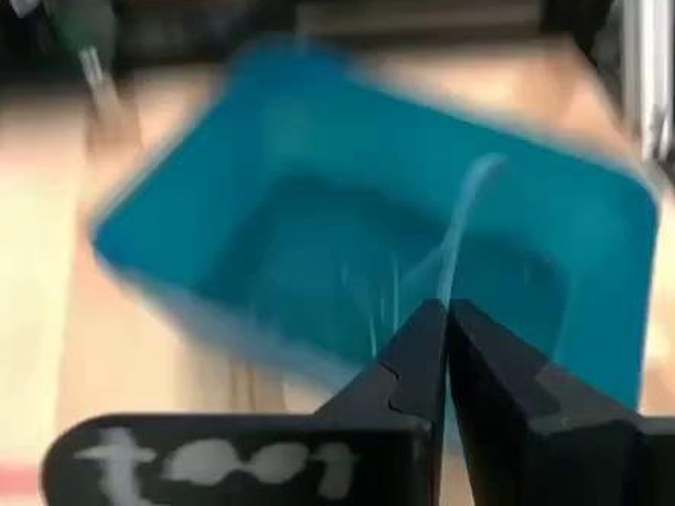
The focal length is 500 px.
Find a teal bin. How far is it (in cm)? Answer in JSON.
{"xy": [339, 203], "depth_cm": 25.7}
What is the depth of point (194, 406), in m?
0.196
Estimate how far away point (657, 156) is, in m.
0.301
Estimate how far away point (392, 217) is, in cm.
25.4
